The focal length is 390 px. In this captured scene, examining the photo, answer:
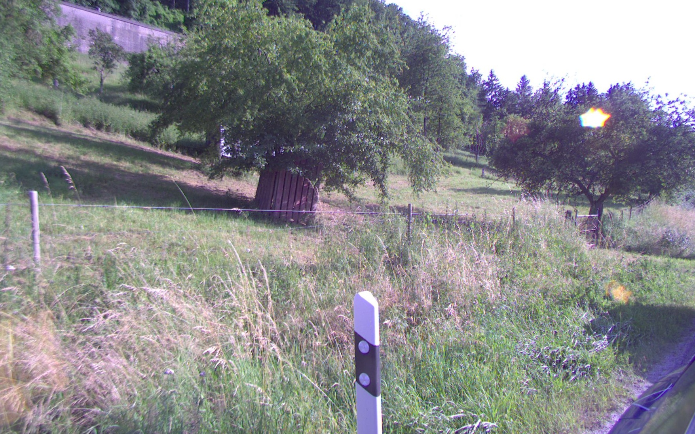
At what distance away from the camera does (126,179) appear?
35.1 ft

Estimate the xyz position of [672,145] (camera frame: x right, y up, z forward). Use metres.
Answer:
(13.56, 2.88, 16.99)

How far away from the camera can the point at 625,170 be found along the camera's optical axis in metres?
17.8

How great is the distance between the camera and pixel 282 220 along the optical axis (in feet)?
33.9

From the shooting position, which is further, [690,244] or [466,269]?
[690,244]

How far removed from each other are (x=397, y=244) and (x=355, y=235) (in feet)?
2.62

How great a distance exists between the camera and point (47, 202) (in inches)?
272

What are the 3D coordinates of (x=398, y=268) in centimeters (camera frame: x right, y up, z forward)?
(82, -79, 641)

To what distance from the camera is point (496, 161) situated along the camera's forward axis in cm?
2102

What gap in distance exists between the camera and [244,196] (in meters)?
13.8

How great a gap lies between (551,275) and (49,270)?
8.13 metres

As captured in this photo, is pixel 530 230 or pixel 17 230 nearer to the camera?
pixel 17 230

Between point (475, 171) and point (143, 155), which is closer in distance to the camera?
point (143, 155)

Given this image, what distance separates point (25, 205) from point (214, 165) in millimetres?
4503

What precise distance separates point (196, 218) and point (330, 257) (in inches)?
168

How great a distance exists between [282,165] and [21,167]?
5614 mm

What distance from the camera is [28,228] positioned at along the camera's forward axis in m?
5.39

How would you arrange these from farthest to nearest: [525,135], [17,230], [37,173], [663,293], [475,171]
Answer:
[475,171]
[525,135]
[37,173]
[663,293]
[17,230]

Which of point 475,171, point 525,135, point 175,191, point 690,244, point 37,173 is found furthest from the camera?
point 475,171

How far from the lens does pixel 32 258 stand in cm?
450

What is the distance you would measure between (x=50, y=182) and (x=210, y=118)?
3.88 meters

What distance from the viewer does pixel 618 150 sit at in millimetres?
19365

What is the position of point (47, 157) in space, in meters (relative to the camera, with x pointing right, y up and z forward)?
(-8.87, 1.70, 11.20)
